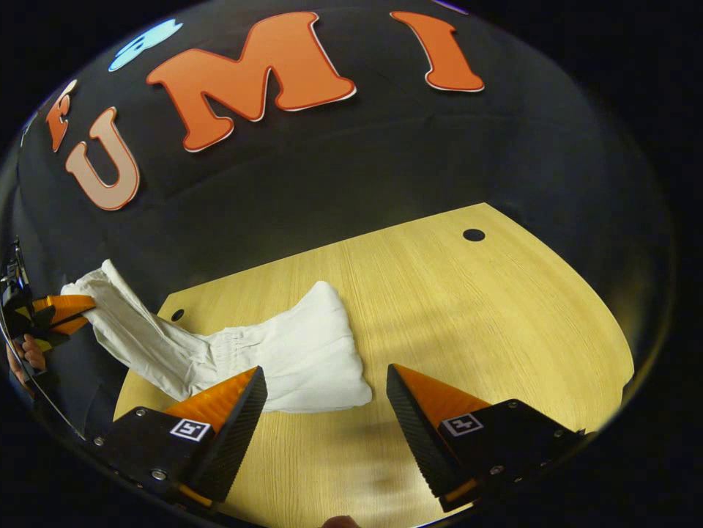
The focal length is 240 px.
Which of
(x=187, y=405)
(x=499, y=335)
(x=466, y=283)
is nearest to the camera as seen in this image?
(x=187, y=405)

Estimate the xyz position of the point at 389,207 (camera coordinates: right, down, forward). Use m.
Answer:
(0.094, -0.153, 0.549)

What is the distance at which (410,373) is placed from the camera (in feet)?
0.42

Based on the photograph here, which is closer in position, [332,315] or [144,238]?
[332,315]

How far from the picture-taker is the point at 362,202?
0.53m

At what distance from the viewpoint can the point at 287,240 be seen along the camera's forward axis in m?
0.57

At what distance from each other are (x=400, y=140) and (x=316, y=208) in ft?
0.84

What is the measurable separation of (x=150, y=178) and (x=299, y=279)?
0.47 m

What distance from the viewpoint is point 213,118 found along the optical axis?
0.31 metres

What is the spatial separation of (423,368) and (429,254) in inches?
10.83

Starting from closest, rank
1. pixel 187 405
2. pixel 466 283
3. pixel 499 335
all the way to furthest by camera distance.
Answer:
pixel 187 405
pixel 499 335
pixel 466 283

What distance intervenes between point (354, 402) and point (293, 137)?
1.667 feet

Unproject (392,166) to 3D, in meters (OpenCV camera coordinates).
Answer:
(0.095, -0.239, 0.465)

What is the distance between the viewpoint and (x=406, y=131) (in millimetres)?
407

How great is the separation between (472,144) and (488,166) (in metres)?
0.09

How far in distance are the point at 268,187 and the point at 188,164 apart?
195 millimetres

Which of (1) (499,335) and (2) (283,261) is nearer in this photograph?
(1) (499,335)

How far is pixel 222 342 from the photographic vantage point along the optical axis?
36.9 centimetres

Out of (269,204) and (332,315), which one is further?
(269,204)

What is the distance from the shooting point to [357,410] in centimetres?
26.0

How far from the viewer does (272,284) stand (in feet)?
1.80

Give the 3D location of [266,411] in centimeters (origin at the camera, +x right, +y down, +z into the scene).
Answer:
(-11.8, 25.2, 26.9)

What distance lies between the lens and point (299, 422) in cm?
25.5
